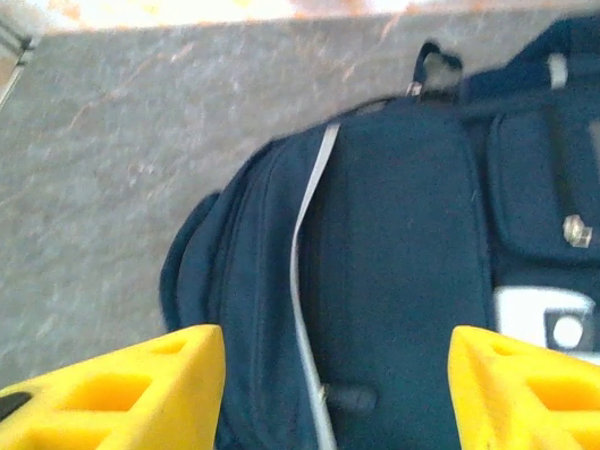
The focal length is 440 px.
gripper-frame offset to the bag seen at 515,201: 11.8 centimetres to the right, 6.9 centimetres down, 19.0 centimetres forward
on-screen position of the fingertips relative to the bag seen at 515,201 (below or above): below
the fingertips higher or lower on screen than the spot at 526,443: higher
